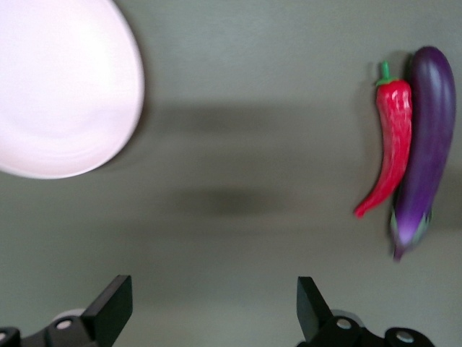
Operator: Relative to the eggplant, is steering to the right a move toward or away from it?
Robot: toward
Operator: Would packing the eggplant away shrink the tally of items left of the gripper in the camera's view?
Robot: no
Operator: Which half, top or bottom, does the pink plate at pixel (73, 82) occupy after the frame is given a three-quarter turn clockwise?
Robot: bottom
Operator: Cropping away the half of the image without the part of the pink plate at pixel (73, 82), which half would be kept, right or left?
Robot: left
